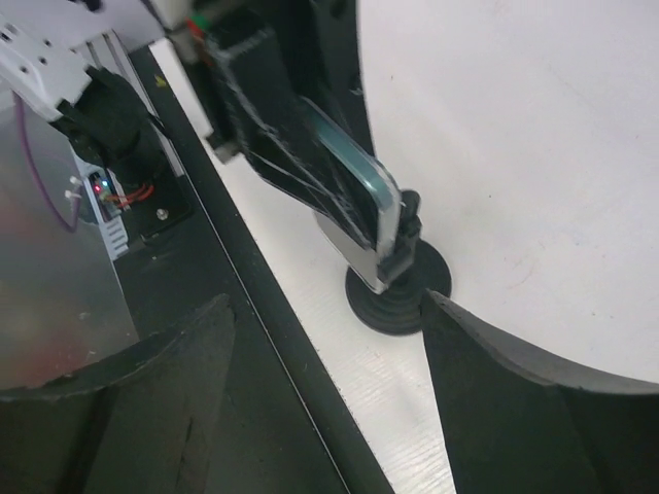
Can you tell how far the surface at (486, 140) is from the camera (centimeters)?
49.4 cm
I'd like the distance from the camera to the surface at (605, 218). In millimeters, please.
436 mm
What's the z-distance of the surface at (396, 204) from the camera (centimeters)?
18.4 cm
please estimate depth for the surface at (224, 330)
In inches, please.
5.4 in
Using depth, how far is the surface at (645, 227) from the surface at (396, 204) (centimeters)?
39.1 cm
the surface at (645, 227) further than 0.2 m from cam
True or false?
true
